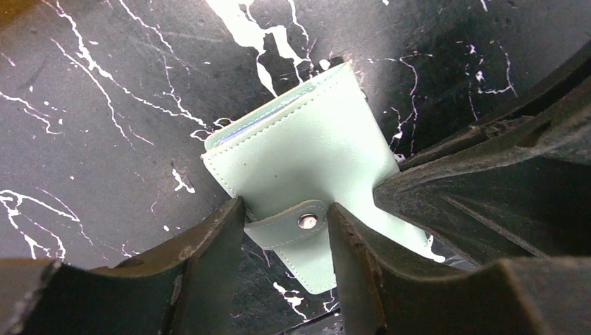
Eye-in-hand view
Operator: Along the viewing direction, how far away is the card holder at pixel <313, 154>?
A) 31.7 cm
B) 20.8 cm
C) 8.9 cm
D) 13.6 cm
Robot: D) 13.6 cm
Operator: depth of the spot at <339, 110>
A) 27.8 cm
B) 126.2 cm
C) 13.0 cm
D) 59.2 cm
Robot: C) 13.0 cm
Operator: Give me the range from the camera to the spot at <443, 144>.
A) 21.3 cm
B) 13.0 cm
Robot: B) 13.0 cm
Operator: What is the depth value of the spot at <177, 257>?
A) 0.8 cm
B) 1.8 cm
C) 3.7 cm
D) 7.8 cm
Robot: D) 7.8 cm
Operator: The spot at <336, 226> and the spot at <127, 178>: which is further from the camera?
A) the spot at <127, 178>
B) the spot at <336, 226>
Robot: A) the spot at <127, 178>
